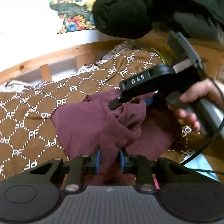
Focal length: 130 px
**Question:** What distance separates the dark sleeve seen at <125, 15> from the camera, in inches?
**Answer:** 14.1 in.

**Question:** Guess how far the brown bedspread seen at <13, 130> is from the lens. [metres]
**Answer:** 0.298 m.

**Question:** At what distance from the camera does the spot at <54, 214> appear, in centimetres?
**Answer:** 3.5 cm.

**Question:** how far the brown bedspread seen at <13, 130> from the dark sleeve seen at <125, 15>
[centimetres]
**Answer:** 52.8 cm.

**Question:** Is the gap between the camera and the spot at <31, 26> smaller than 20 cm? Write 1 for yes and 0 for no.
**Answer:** 0

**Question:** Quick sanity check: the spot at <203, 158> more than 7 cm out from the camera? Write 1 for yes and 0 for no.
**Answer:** 1

